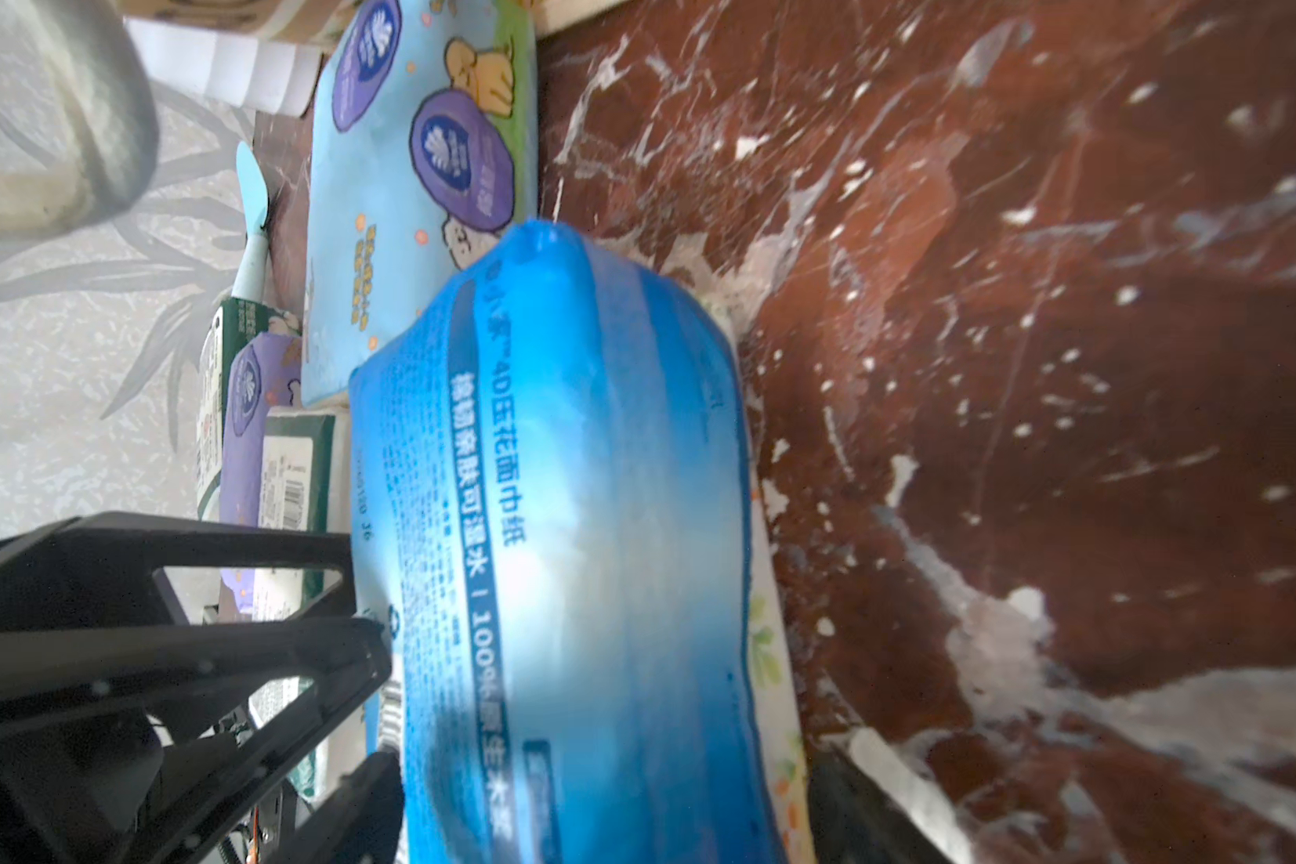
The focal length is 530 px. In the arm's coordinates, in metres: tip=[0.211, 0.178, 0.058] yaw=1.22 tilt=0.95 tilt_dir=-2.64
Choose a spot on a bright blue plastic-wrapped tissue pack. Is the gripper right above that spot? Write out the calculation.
Bright blue plastic-wrapped tissue pack: at (583, 457)
Spot straight below the gripper: (603, 774)
Offset right in the picture ≈ 0.007 m (as if seen from straight overhead; perspective puts the point's pixel left of the landing spot)
Offset up in the picture ≈ 0.051 m
Picture right, in the arm's axes = (cos(yaw), sin(yaw)) = (cos(1.22), sin(1.22)) = (0.344, 0.939)
Picture up, in the arm's axes = (-sin(yaw), cos(yaw)) = (-0.939, 0.344)
Move = offset right · picture right + offset up · picture up = 0.007 · (0.344, 0.939) + 0.051 · (-0.939, 0.344) = (-0.045, 0.024) m
New position = tip + move = (0.211, 0.178) + (-0.045, 0.024) = (0.166, 0.202) m
Length of the move = √((-0.045)² + 0.024²) = 0.051 m
Lined up (within 0.02 m)? 0.051 ≥ 0.02, so no
